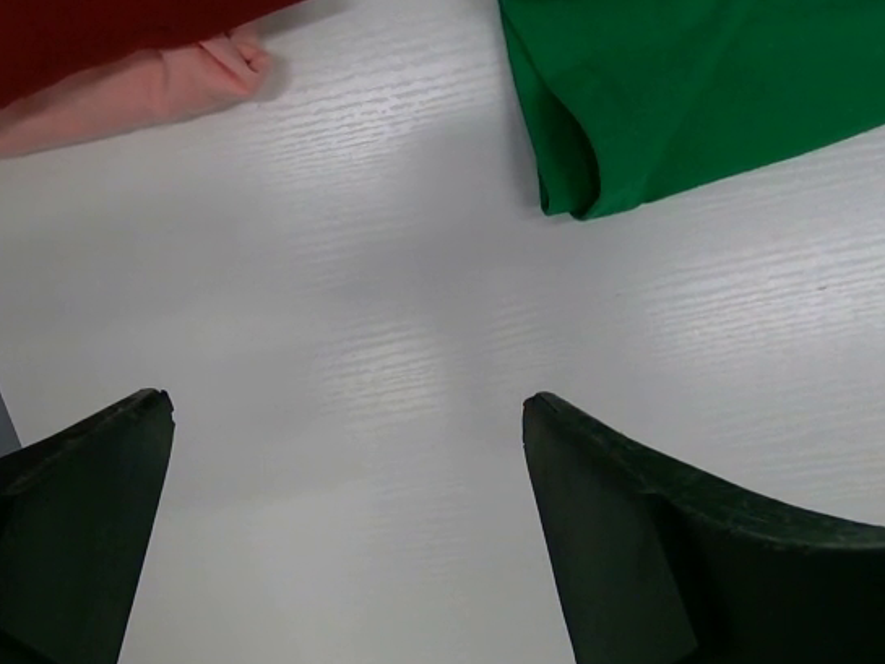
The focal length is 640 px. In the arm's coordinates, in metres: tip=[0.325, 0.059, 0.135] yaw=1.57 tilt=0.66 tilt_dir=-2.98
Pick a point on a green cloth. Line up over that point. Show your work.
Green cloth: at (682, 60)
Going straight down, the gripper lands at: (393, 301)
Offset right in the image ≈ 0.100 m
Offset up in the image ≈ 0.089 m
Image right, in the arm's axes = (cos(yaw), sin(yaw)) = (cos(1.57), sin(1.57)) = (0.001, 1.000)
Image up, in the arm's axes = (-sin(yaw), cos(yaw)) = (-1.000, 0.001)
Move = offset right × image right + offset up × image up = 0.100 × (0.001, 1.000) + 0.089 × (-1.000, 0.001) = (-0.089, 0.100) m
Target = tip + move = (0.325, 0.059) + (-0.089, 0.100) = (0.236, 0.159) m
Length of the move = √((-0.089)² + 0.100²) = 0.134 m
Already lined up (within 0.02 m)? 0.134 ≥ 0.02, so no
